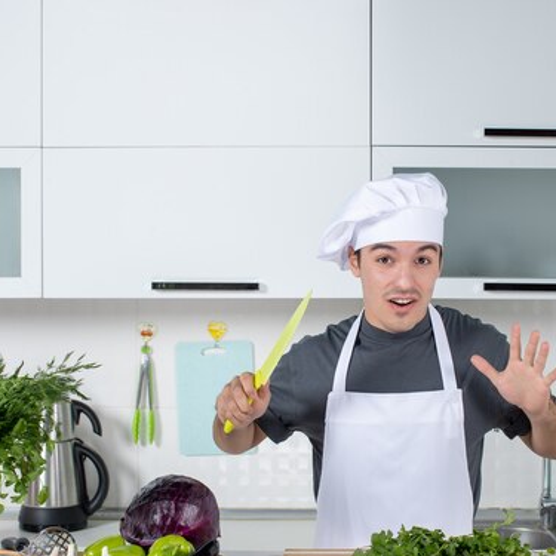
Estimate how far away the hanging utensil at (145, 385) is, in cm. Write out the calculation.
Edge pixels: (145, 325), (144, 446)
Real size: about 33.6 cm
Size in pixels = sqrt((145 - 144)^2 + (446 - 325)^2) = 121 px
Focal length: about 1160 px
Depth = focal length * real size / size in pixels = 1160 * 33.6 / 121 = 322.1 cm
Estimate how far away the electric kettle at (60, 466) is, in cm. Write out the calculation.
Edge pixels: (80, 401), (33, 532)
Real size: about 36.2 cm
Size in pixels = sqrt((80 - 33)^2 + (532 - 401)^2) = 139 px
Depth = focal length * real size / size in pixels = 1160 * 36.2 / 139 = 302.1 cm
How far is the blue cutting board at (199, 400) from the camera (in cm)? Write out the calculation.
Edge pixels: (213, 341), (213, 455)
Real size: about 31.7 cm
Size in pixels = 455 - 341 = 114 px
Depth = focal length * real size / size in pixels = 1160 * 31.7 / 114 = 322.6 cm
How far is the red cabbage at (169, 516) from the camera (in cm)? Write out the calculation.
Edge pixels: (120, 520), (220, 520)
Real size: about 16.0 cm
Size in pixels = 220 - 120 = 100 px
Depth = focal length * real size / size in pixels = 1160 * 16.0 / 100 = 185.6 cm
